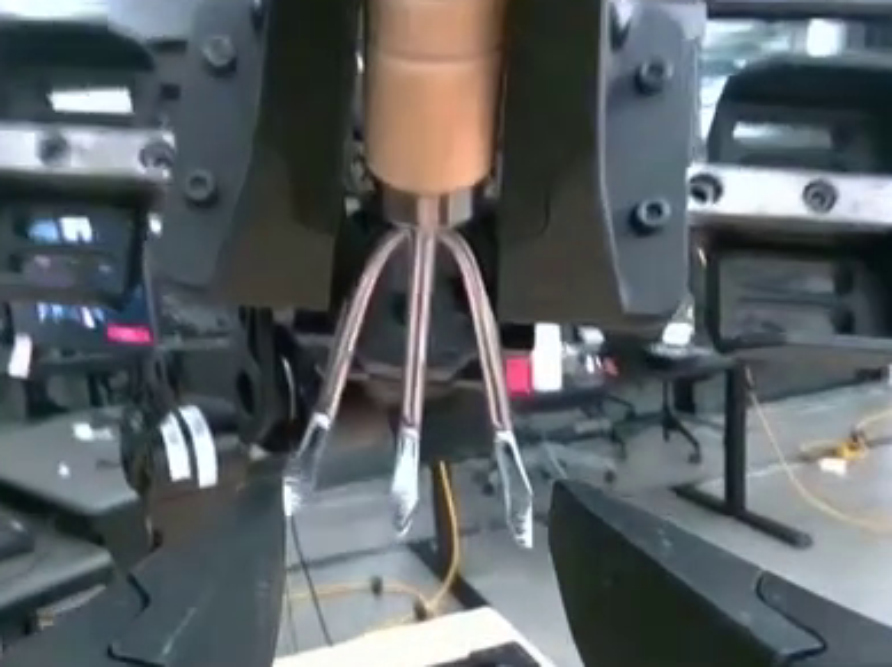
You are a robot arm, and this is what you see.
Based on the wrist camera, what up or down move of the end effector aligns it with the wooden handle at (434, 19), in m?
0.063 metres up
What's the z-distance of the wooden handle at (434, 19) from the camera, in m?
0.075 metres
